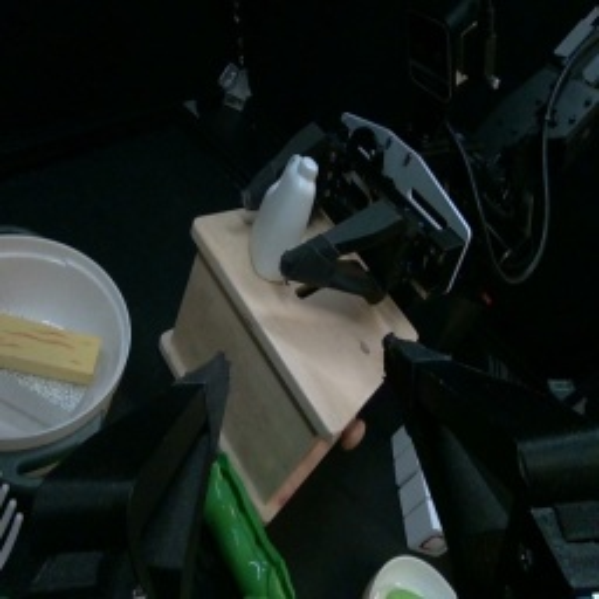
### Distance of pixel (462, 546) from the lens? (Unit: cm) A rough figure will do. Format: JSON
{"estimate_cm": 10}

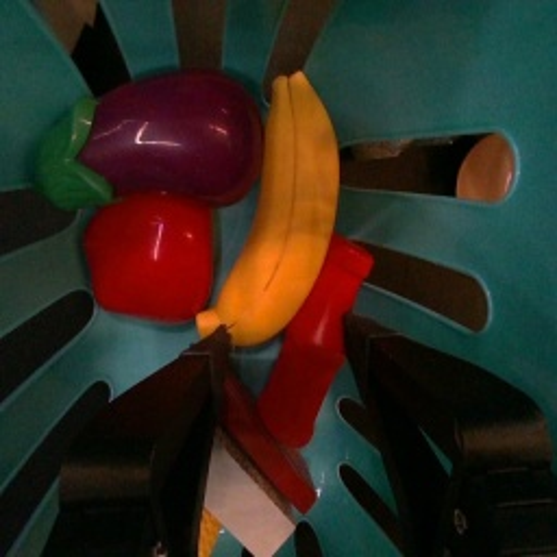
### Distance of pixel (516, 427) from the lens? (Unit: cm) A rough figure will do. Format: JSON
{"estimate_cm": 7}

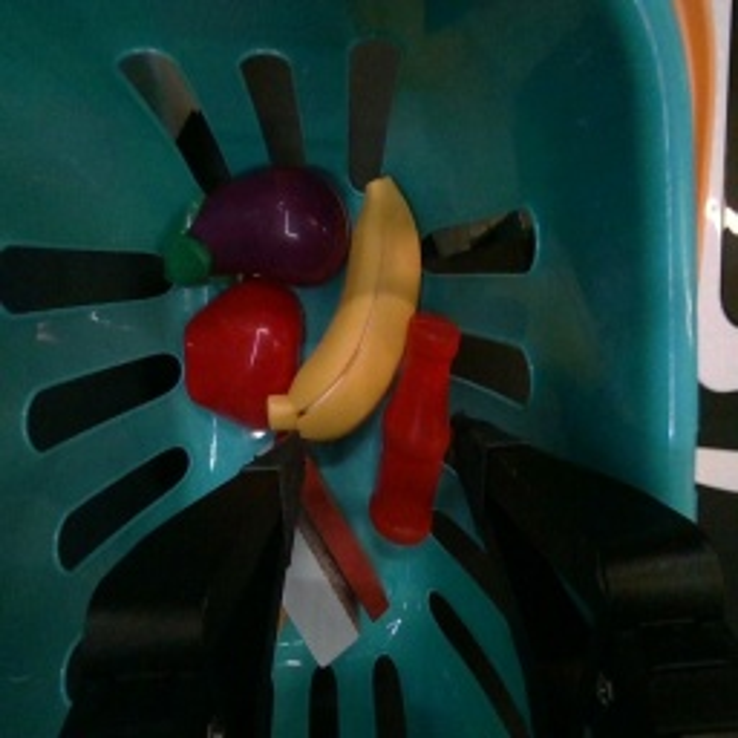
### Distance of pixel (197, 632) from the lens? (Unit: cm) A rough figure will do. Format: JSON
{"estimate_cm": 7}

